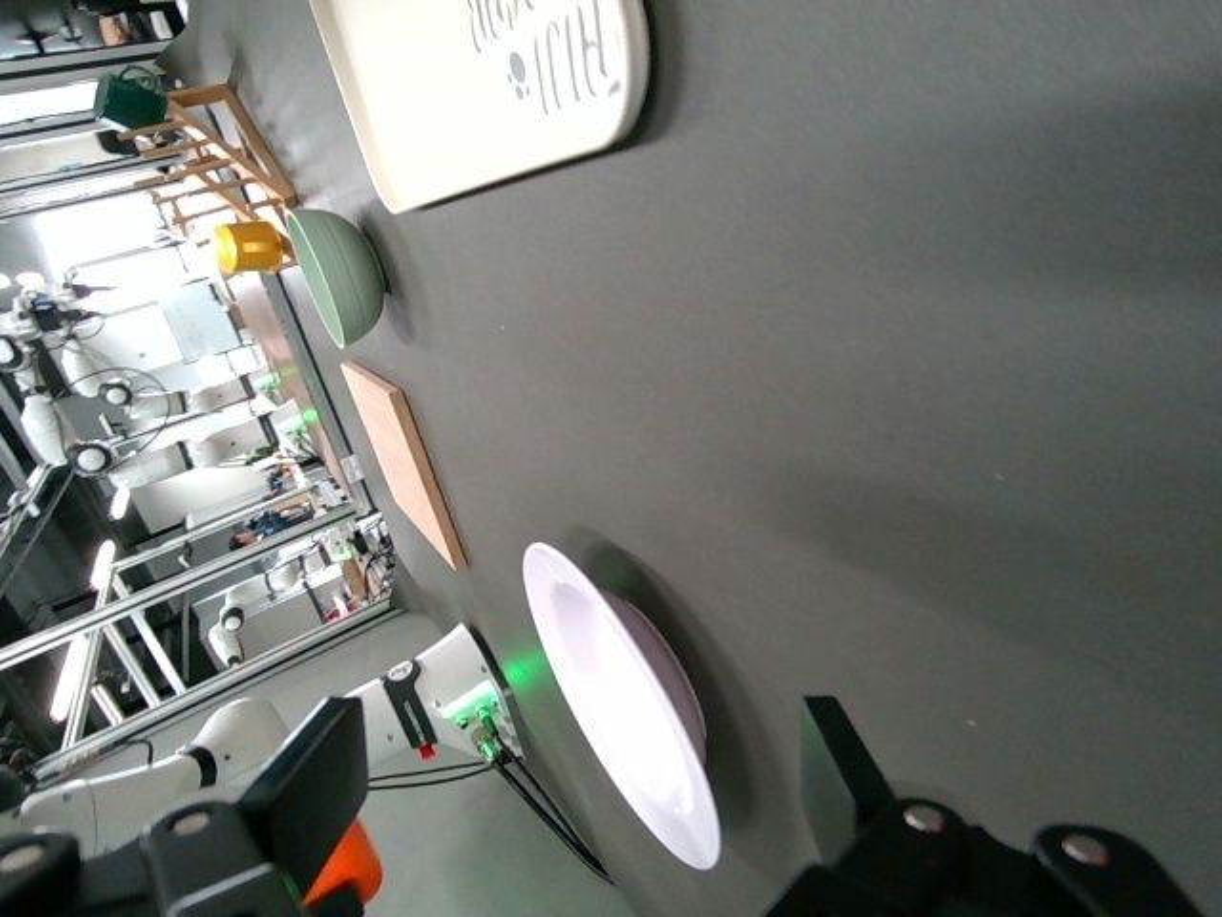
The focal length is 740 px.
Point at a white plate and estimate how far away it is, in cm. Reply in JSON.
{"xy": [625, 686], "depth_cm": 50.5}
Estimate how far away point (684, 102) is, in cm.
23.3
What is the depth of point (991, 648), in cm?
21.3
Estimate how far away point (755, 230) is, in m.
0.228
